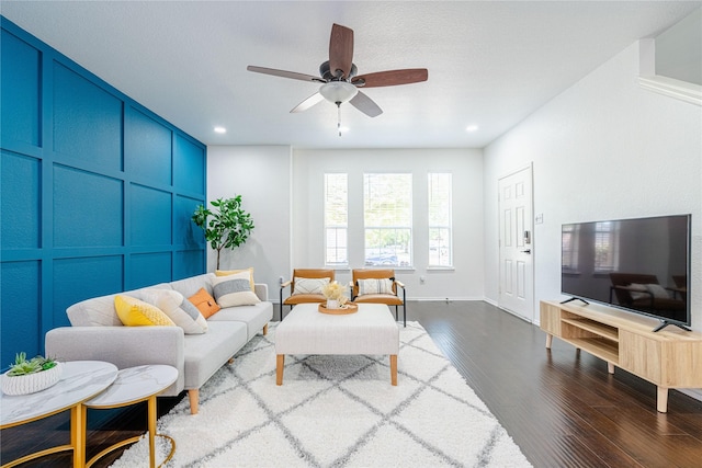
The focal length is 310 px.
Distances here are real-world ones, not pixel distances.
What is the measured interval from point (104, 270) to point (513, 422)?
13.2 ft

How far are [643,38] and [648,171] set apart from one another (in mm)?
1122

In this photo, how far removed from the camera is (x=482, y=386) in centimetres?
251

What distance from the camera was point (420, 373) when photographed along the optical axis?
8.98ft

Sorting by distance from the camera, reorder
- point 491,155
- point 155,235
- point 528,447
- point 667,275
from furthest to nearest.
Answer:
point 491,155 → point 155,235 → point 667,275 → point 528,447

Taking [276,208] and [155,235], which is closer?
[155,235]

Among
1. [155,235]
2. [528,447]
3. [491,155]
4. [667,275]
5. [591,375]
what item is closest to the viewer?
[528,447]

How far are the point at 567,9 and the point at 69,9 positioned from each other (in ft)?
12.0

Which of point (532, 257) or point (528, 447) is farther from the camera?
point (532, 257)

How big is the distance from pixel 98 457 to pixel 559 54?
14.7 feet

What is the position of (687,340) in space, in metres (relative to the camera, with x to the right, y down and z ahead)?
(2.24, 0.71, 2.05)

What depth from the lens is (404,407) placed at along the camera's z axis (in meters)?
2.19

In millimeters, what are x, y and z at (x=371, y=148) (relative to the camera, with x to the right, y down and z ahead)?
(387, -1631, 5891)

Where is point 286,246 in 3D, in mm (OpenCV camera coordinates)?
(-1152, 217, 5547)

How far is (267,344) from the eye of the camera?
3463 mm

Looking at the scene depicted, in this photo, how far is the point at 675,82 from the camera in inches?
96.0

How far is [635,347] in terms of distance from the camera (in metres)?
2.25

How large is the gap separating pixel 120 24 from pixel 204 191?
3350 millimetres

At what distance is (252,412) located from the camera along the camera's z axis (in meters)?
2.13

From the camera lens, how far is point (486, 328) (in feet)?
13.5

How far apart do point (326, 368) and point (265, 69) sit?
255cm

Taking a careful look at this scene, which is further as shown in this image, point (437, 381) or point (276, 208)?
point (276, 208)

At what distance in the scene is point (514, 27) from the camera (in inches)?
96.7
